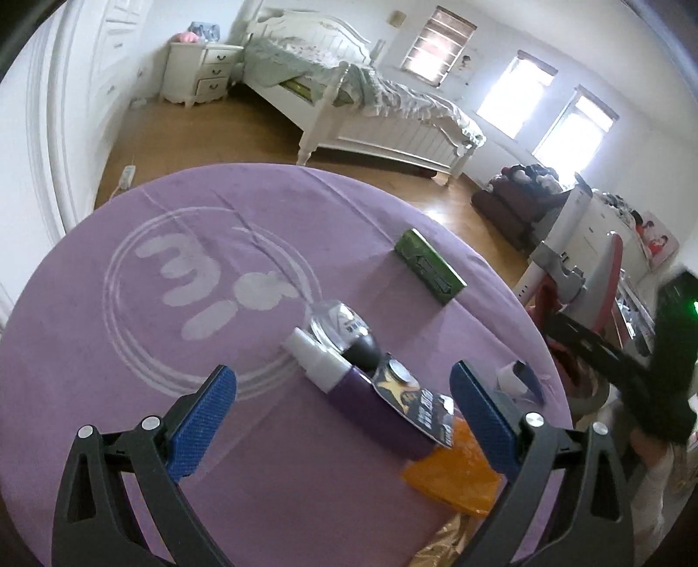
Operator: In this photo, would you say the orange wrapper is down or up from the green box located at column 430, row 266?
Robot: Down.
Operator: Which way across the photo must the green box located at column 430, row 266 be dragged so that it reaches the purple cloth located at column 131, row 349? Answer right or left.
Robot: Left.
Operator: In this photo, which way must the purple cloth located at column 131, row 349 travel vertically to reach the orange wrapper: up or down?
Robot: Down.
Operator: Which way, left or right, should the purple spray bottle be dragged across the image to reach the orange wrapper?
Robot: Right.
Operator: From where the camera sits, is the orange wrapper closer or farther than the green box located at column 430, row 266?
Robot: Closer.
